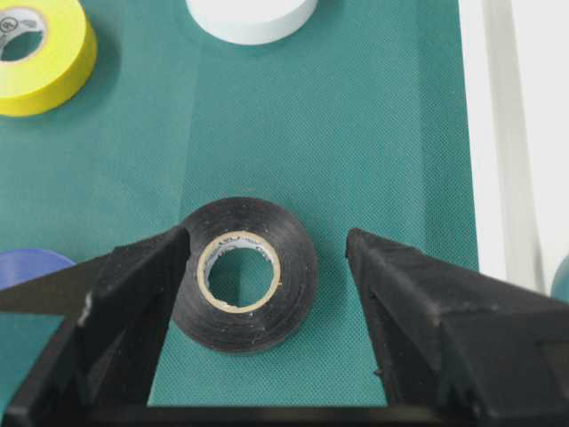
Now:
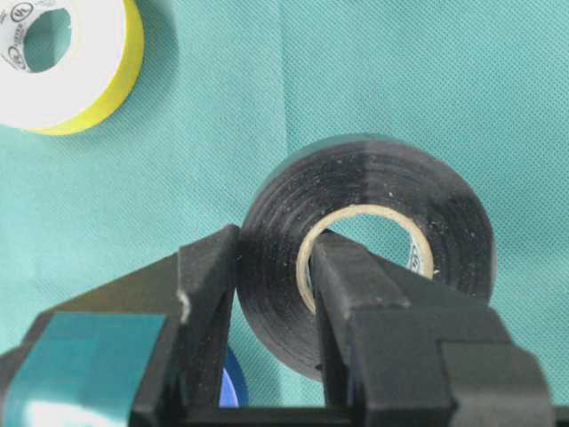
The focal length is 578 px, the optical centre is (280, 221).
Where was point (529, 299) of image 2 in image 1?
hidden
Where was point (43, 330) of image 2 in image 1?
on the gripper
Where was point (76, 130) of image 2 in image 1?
[25, 111]
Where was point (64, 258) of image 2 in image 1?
out of view
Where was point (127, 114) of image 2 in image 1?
[69, 108]
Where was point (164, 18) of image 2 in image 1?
[115, 48]
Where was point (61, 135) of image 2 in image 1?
[12, 116]
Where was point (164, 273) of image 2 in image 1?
on the gripper
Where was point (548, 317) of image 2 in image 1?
hidden
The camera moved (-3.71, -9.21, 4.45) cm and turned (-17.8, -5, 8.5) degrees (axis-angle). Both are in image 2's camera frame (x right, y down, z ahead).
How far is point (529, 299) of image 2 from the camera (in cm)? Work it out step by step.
Same point in image 1: hidden, so can't triangulate
Estimated depth ~ 21.7 cm
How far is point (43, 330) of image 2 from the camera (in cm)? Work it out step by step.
Same point in image 1: it moves with the camera, so can't triangulate
Estimated depth ~ 8.2 cm
